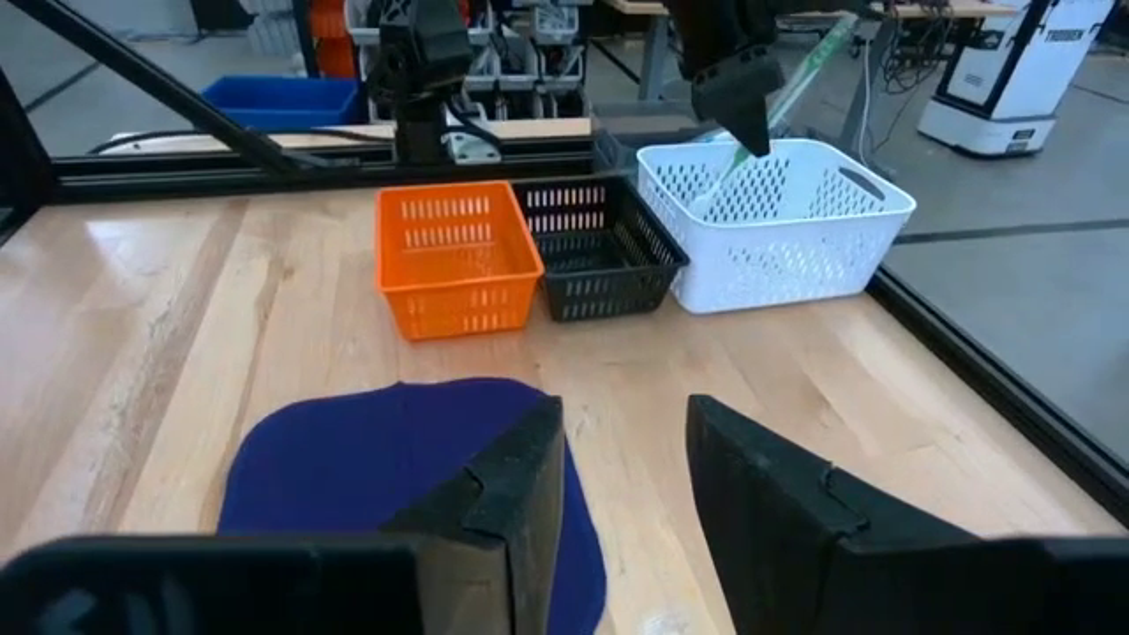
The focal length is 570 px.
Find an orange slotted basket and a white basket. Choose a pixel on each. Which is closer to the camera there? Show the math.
Orange slotted basket: pixel (461, 267), depth: about 49.4 cm
White basket: pixel (785, 240), depth: about 41.5 cm
Comparison: 41.5 < 49.4
Closer: white basket
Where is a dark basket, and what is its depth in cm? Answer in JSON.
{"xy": [583, 201], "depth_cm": 52.6}
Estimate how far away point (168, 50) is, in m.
3.439
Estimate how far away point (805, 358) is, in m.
0.417
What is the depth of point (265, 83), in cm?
213.7
